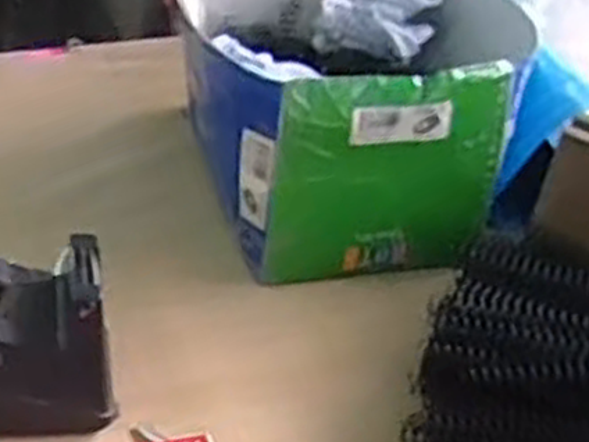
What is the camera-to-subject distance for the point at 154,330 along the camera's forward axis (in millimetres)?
643

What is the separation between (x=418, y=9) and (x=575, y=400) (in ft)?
1.08

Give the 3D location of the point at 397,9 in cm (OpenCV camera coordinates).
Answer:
(7.0, -14.6, 77.3)

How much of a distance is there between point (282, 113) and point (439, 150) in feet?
0.36

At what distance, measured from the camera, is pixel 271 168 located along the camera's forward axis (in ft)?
2.13

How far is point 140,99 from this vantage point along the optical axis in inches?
33.89

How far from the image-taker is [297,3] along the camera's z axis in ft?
2.70

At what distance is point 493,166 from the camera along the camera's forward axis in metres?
0.69

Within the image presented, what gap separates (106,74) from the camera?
2.888 feet

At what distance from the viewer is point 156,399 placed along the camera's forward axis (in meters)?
0.60

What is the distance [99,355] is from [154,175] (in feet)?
0.88

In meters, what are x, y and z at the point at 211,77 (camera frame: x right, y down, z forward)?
(-0.053, -0.088, 0.669)

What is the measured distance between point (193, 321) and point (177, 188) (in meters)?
0.15

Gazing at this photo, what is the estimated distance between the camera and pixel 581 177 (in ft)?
2.25

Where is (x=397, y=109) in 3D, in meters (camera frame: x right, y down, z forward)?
(0.059, -0.064, 0.645)

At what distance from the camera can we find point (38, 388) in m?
0.54
